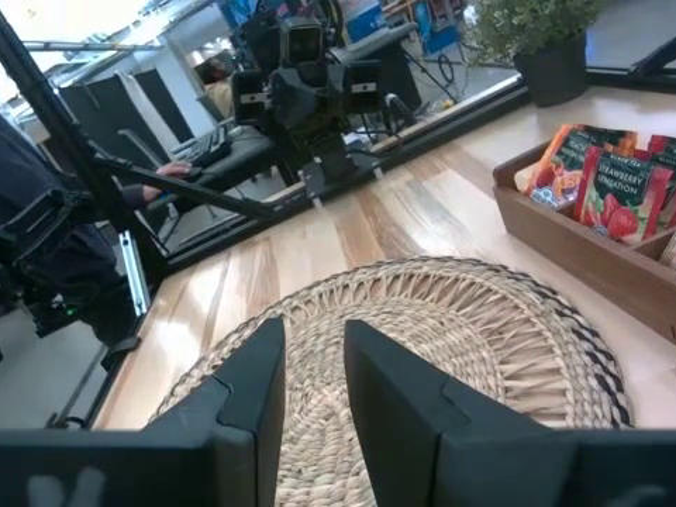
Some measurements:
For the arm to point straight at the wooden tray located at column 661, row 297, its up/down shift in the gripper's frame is 2.0 in down.
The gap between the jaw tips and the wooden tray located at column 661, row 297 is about 9.5 in.
